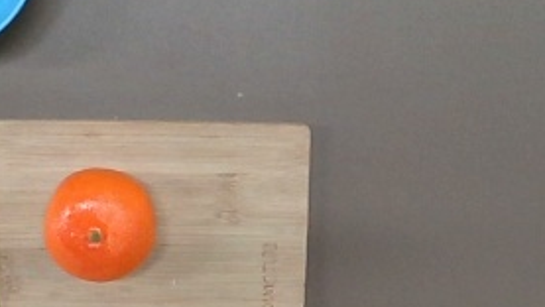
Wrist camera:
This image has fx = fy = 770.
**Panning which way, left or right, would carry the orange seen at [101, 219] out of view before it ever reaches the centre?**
right

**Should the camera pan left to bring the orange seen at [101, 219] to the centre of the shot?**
yes

